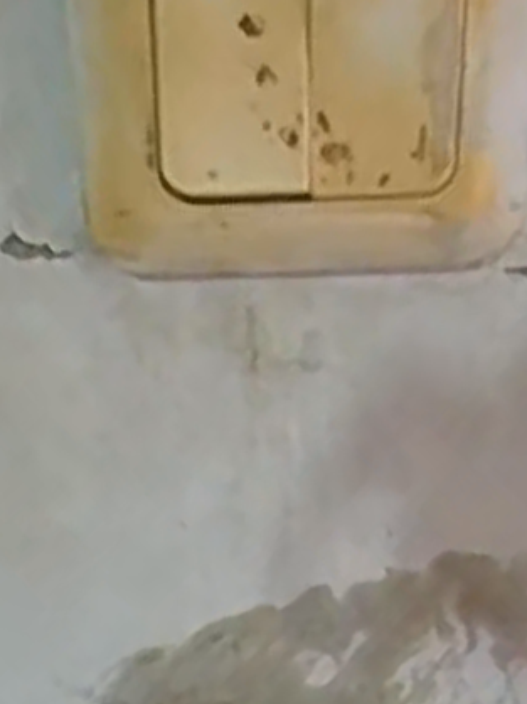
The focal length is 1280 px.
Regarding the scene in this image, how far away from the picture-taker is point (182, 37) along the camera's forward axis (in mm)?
214

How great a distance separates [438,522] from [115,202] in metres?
0.095

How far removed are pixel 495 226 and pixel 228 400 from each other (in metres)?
0.061

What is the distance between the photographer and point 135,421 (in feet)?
0.826

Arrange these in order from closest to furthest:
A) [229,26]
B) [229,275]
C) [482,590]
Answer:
[229,26], [229,275], [482,590]

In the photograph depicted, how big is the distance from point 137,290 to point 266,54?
5.2cm

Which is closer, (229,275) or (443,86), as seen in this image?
(443,86)

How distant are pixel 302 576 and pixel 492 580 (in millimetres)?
41

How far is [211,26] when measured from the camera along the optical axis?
0.700 ft

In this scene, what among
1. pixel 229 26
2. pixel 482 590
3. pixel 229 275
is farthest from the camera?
pixel 482 590

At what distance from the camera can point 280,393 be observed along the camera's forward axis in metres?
0.251

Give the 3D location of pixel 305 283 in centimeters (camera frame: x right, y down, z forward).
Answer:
(0.8, -1.3, 24.4)

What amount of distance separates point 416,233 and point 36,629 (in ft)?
0.382

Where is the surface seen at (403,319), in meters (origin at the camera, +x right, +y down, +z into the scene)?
(0.027, -0.006, 0.247)

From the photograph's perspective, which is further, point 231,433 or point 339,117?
point 231,433

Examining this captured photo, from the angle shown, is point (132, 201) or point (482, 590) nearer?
point (132, 201)

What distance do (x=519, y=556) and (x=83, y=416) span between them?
0.316 feet

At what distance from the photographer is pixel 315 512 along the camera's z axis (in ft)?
0.857

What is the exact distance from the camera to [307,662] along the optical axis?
10.82 inches

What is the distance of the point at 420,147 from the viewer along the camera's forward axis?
222mm

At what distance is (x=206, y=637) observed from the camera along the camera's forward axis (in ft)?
0.891

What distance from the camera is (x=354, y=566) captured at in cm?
26.7

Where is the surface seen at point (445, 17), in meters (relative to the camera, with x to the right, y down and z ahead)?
(0.029, -0.053, 0.214)
